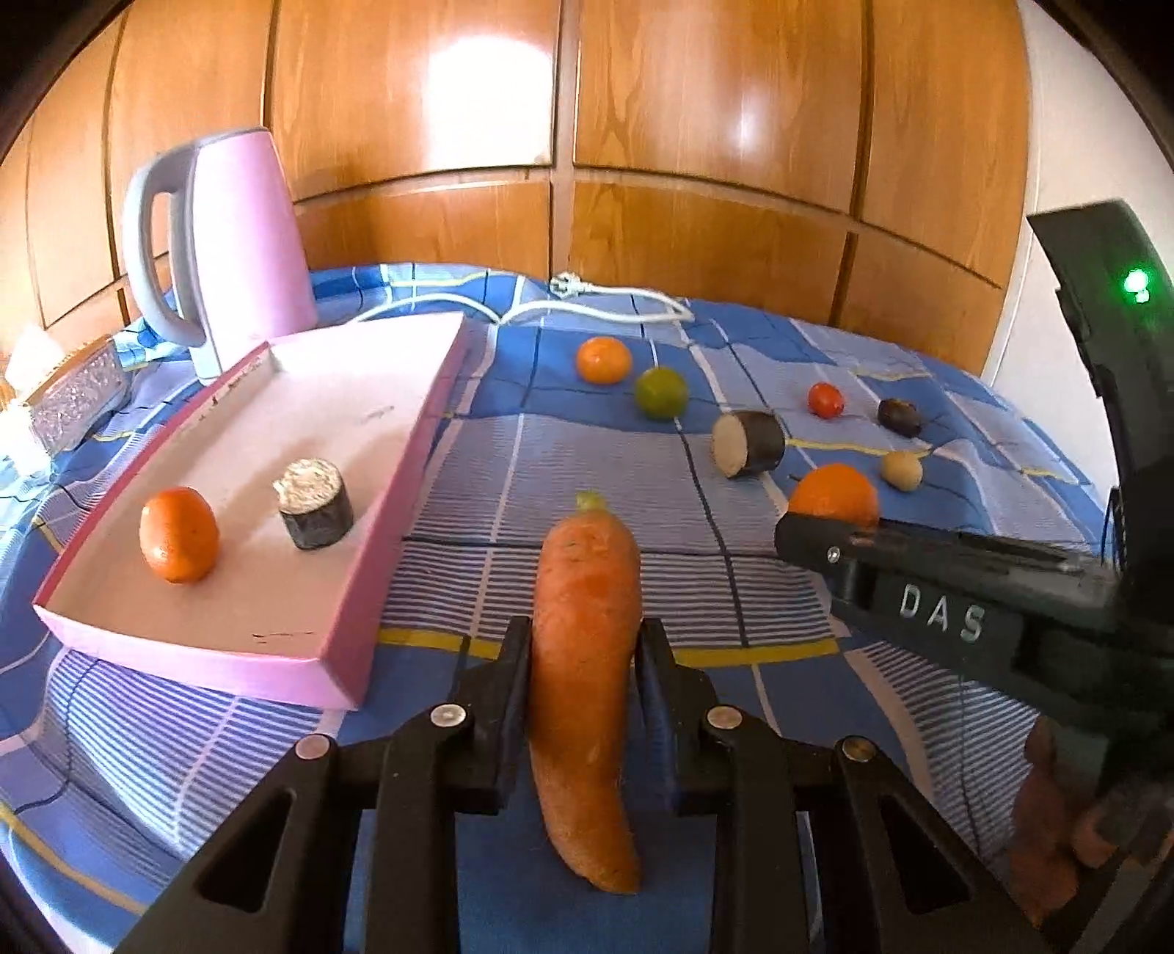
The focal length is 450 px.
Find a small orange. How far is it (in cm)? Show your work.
Position in the image: (605, 359)
Endpoints: (576, 360), (632, 360)
Apparent span = 632 − 576 = 56 px
True span ≈ 3.9 cm
Distance = focal length × true span / apparent span = 450 × 3.9 / 56 = 31.3 cm
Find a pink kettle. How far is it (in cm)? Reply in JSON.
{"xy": [238, 260], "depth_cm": 25.4}
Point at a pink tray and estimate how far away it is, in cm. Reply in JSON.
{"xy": [283, 624], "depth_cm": 13.3}
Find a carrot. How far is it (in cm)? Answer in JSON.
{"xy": [588, 564], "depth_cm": 11.4}
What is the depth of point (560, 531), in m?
0.13
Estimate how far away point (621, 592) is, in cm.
11.0
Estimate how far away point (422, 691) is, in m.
0.12
